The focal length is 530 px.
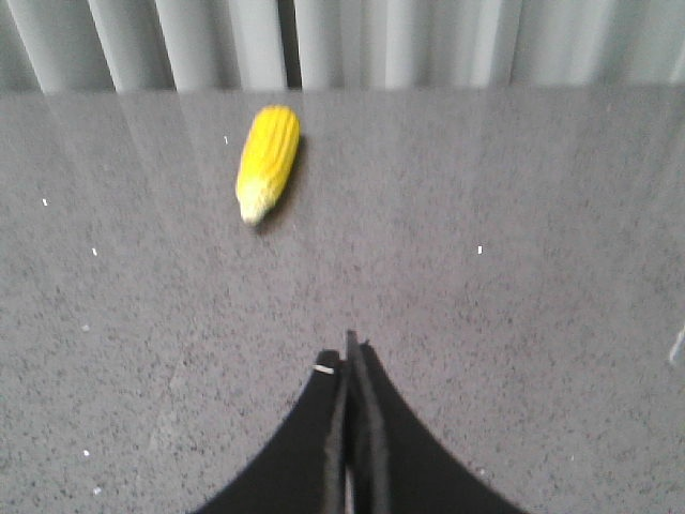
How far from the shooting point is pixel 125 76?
2.359 feet

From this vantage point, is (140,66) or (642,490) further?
(140,66)

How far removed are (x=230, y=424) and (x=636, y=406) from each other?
0.832 ft

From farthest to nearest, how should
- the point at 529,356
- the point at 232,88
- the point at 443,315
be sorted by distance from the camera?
the point at 232,88 → the point at 443,315 → the point at 529,356

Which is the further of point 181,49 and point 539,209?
point 181,49

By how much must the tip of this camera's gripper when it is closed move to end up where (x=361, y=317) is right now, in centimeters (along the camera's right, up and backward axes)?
(1.4, -2.3, -27.9)

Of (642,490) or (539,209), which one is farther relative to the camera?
(539,209)

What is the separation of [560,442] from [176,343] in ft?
0.862

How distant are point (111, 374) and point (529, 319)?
0.298m

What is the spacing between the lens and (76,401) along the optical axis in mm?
350

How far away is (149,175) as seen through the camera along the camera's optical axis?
1.831 feet

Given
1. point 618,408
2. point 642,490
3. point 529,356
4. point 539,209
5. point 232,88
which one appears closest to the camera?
point 642,490

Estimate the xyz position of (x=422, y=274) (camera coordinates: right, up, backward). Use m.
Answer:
(0.068, -0.024, -0.428)

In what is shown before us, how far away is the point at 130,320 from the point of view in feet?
1.317

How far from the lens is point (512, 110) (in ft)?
2.092

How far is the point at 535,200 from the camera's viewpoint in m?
0.497

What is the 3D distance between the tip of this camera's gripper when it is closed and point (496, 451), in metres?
0.234

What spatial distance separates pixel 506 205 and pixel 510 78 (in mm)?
292

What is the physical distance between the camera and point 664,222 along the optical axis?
46.7 centimetres

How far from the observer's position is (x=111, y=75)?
719 mm

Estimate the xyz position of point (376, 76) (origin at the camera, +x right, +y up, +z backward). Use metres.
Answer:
(0.050, 0.225, -0.709)

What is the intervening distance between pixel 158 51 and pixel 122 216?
1.071ft

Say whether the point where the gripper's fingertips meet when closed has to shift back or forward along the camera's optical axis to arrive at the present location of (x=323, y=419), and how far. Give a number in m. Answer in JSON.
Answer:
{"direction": "back", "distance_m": 0.033}

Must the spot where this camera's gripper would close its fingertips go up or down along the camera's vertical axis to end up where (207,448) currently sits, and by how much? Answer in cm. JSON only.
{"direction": "down", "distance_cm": 9.1}

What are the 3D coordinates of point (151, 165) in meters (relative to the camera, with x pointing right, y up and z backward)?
(-0.203, 0.086, -0.573)

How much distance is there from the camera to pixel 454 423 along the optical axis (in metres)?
0.328

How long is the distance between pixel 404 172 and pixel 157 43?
408 millimetres
